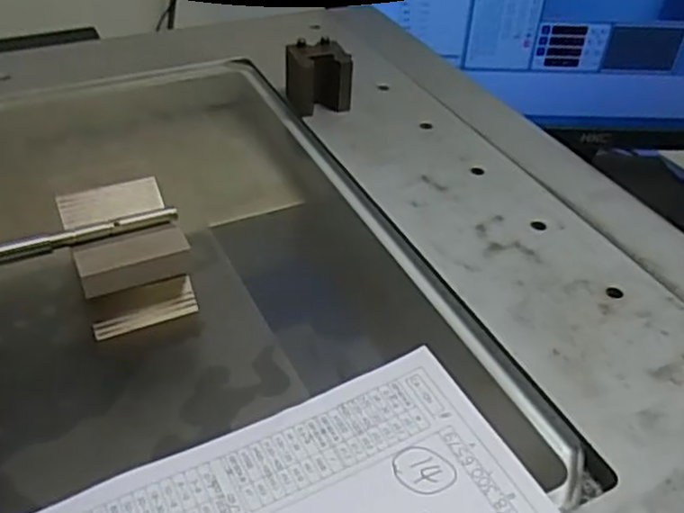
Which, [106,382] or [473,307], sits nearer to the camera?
[106,382]

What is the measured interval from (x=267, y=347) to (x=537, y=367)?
0.332ft

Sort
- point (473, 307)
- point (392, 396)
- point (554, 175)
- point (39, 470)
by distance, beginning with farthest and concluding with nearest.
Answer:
point (554, 175) > point (473, 307) > point (392, 396) > point (39, 470)

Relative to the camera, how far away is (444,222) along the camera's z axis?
1.051ft

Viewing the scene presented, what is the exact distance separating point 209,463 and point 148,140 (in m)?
0.200

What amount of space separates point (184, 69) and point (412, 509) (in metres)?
0.313

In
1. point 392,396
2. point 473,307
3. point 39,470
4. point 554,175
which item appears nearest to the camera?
point 39,470

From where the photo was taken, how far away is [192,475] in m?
0.216

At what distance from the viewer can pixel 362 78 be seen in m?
0.422

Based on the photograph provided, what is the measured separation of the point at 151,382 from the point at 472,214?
0.543 ft

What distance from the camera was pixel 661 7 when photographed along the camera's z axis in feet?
1.794

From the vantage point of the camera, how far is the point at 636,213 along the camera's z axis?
33.4 cm

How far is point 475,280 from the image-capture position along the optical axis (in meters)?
0.292

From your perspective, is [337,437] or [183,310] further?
[183,310]

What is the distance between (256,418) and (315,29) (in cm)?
31.8

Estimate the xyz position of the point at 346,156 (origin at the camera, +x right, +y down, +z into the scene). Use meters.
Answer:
(0.002, -0.052, 0.357)

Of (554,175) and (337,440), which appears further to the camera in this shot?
(554,175)

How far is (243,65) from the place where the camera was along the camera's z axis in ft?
1.420

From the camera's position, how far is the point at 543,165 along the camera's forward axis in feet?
1.186

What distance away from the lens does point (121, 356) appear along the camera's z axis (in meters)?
0.253

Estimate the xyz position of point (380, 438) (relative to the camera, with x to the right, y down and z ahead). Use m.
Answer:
(0.013, 0.061, 0.229)

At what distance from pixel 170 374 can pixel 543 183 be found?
8.21 inches

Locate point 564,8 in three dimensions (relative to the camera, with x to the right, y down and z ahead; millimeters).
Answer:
(179, -199, 552)
